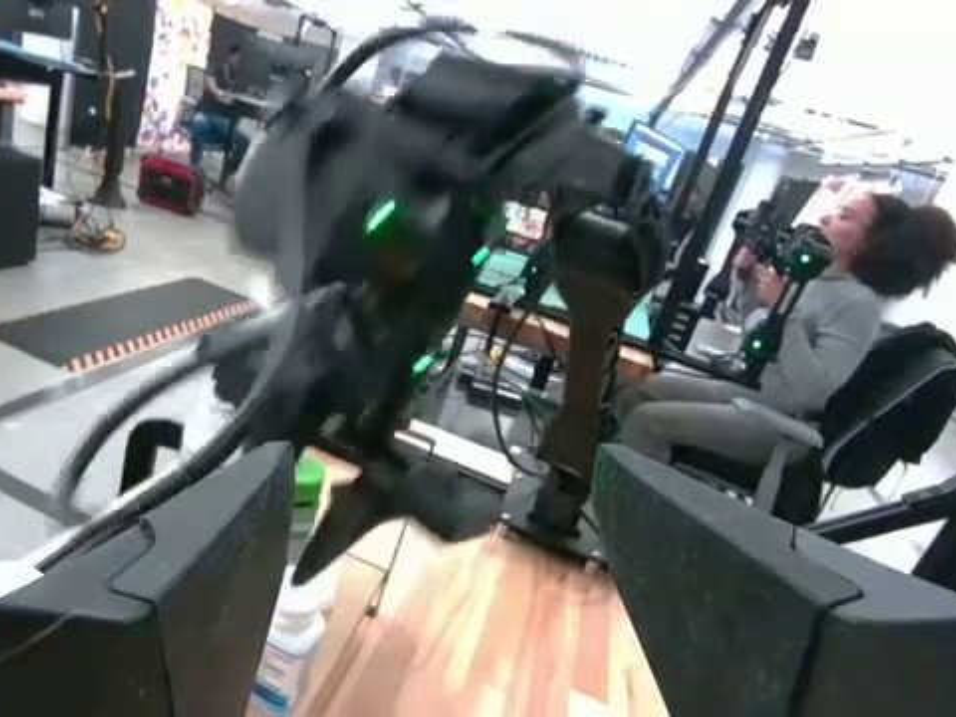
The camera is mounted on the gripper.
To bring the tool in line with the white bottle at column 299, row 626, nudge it left.
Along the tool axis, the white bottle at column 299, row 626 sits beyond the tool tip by 21.3cm.
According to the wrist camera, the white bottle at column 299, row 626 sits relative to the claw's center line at 22.6cm down.
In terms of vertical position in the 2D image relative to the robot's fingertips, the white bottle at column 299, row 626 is further down.
